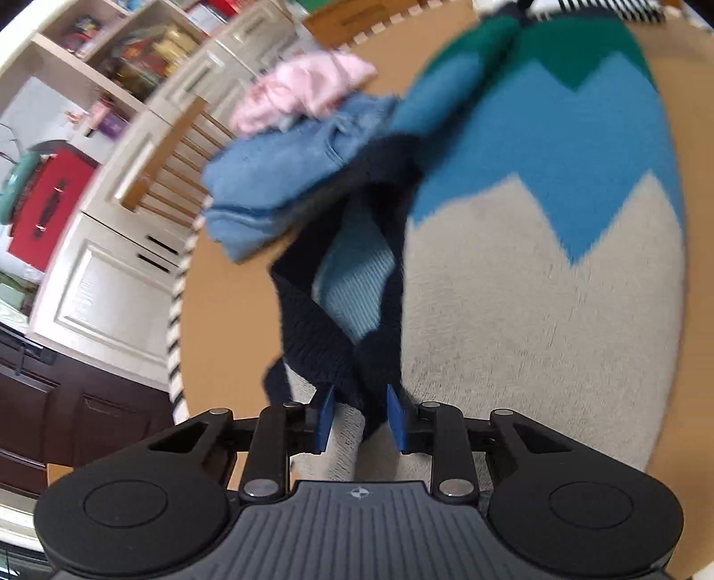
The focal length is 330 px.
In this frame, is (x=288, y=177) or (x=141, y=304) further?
(x=141, y=304)

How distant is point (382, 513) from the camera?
0.05m

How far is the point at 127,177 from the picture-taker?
0.89 meters

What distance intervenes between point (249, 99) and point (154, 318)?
971mm

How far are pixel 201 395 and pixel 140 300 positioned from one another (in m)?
0.98

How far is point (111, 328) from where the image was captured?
966 millimetres

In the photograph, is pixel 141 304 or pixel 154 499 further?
pixel 141 304

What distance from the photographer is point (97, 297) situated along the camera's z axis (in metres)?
0.90

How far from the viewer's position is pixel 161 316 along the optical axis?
43.71 inches

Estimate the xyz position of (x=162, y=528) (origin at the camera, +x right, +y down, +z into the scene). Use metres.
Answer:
(-0.036, 0.038, 0.042)

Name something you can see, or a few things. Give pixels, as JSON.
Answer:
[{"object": "zigzag-knit cardigan", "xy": [536, 250]}]

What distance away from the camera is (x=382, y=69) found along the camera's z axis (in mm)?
386

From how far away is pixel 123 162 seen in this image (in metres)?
0.86

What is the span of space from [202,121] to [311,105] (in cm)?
87.7

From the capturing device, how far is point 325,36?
0.88 m

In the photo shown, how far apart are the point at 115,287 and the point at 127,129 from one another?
0.58 metres

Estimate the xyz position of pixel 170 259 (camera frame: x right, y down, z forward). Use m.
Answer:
(-0.715, -0.204, 1.092)

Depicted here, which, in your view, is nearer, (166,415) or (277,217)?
(277,217)
